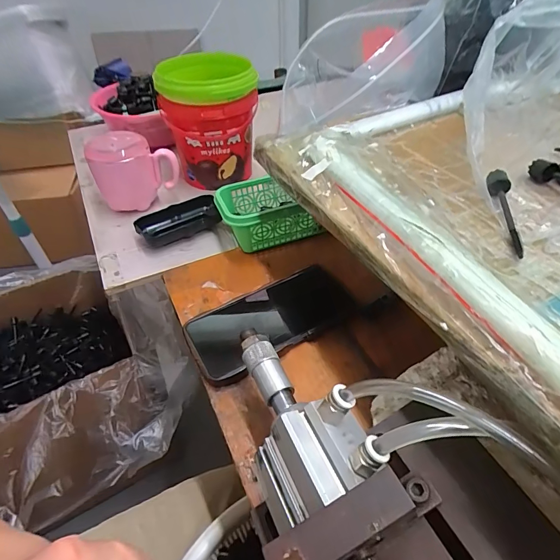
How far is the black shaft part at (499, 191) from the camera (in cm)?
26.2
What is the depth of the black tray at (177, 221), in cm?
48.6
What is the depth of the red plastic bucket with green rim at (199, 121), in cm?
54.0
